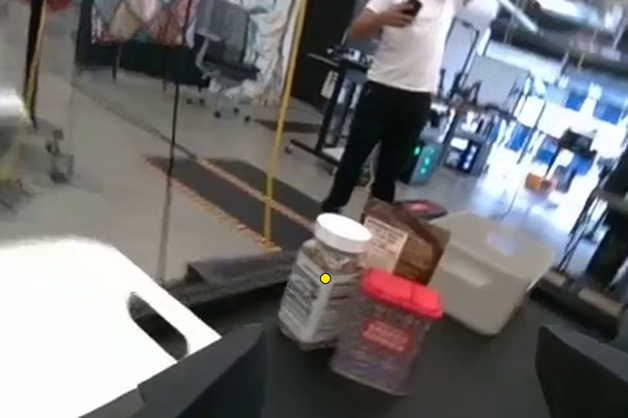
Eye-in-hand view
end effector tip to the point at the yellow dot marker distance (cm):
28.5
